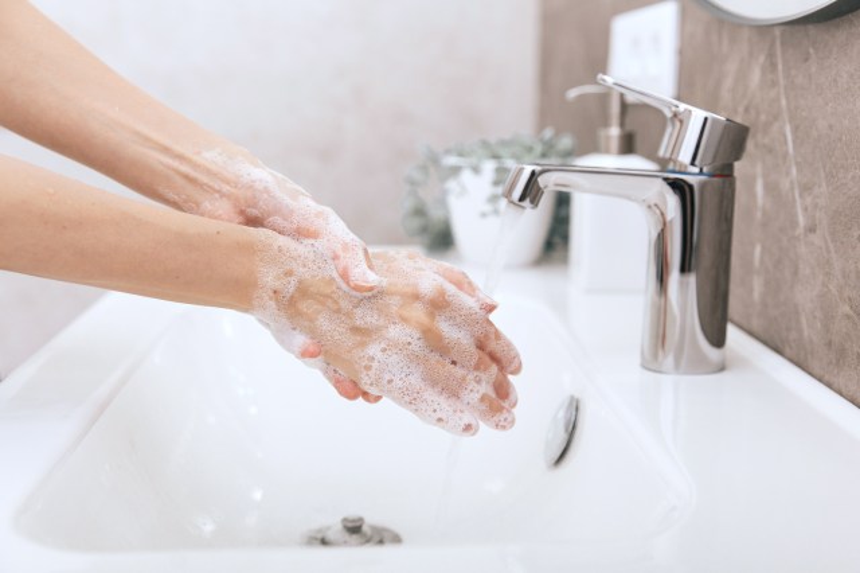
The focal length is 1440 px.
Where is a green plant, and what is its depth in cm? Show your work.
Location: (472, 159)
Endpoints: (403, 205), (573, 148)
Size in pixels = √((573 - 403)² + (205 - 148)²) = 179 px
Actual size ≈ 16.1 cm
Depth = focal length × actual size / size in pixels = 1440 × 16.1 / 179 = 129.5 cm
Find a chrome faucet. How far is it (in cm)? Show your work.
Location: (671, 227)
Endpoints: (636, 88), (706, 373)
Size in pixels = √((706 - 636)² + (373 - 88)²) = 293 px
Actual size ≈ 18.3 cm
Depth = focal length × actual size / size in pixels = 1440 × 18.3 / 293 = 89.9 cm
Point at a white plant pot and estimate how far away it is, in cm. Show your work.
Location: (487, 218)
Endpoints: (446, 183), (542, 253)
Size in pixels = √((542 - 446)² + (253 - 183)²) = 119 px
Actual size ≈ 10.2 cm
Depth = focal length × actual size / size in pixels = 1440 × 10.2 / 119 = 123.4 cm
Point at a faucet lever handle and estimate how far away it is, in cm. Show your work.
Location: (691, 132)
Endpoints: (598, 74), (737, 160)
Size in pixels = √((737 - 598)² + (160 - 74)²) = 163 px
Actual size ≈ 9.8 cm
Depth = focal length × actual size / size in pixels = 1440 × 9.8 / 163 = 86.6 cm
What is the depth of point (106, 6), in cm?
157.8
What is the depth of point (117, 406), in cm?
86.7
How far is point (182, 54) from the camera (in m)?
1.600
